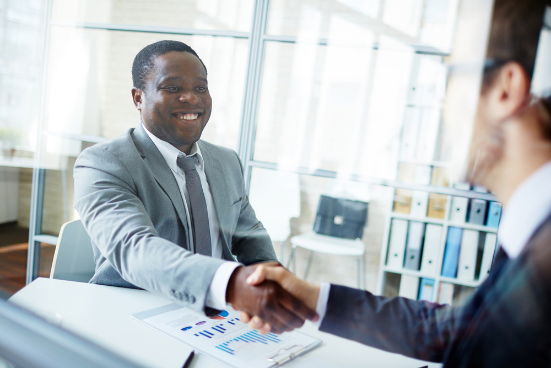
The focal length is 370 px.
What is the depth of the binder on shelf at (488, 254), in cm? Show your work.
Edge pixels: (491, 232), (482, 281)
Physical size ≈ 27.2 cm
Size in pixels = √((491 − 482)² + (281 − 232)²) = 50 px
Depth = focal length × physical size / size in pixels = 370 × 27.2 / 50 = 201.3 cm
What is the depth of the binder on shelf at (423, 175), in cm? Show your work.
Edge pixels: (422, 165), (422, 184)
Physical size ≈ 11.5 cm
Size in pixels = 184 − 165 = 19 px
Depth = focal length × physical size / size in pixels = 370 × 11.5 / 19 = 223.9 cm
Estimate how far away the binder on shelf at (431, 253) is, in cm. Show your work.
Edge pixels: (434, 224), (427, 275)
Physical size ≈ 31.8 cm
Size in pixels = √((434 − 427)² + (275 − 224)²) = 51 px
Depth = focal length × physical size / size in pixels = 370 × 31.8 / 51 = 230.7 cm
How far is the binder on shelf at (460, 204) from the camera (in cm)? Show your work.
Edge pixels: (462, 182), (457, 221)
Physical size ≈ 22.6 cm
Size in pixels = √((462 − 457)² + (221 − 182)²) = 39 px
Depth = focal length × physical size / size in pixels = 370 × 22.6 / 39 = 214.4 cm
